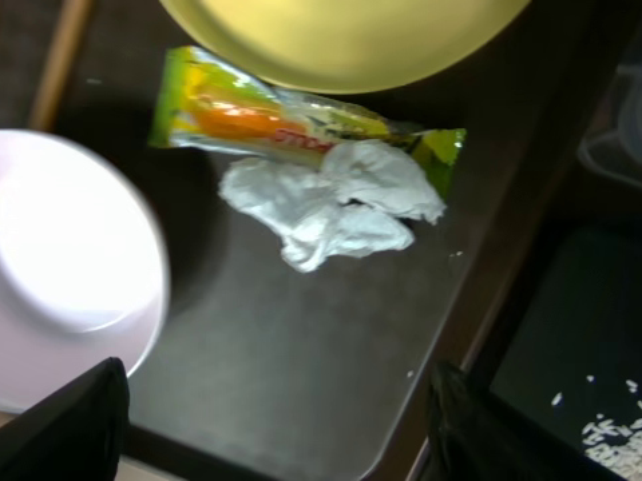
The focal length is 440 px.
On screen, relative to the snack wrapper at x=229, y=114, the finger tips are lower.
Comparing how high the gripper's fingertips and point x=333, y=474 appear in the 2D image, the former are higher.
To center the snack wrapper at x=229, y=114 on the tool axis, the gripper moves 1.9 cm left and 4.2 cm up.
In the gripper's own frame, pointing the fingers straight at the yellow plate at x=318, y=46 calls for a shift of 2.0 cm right and 6.9 cm up.
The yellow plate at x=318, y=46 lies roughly 15.4 cm from the fingertips.
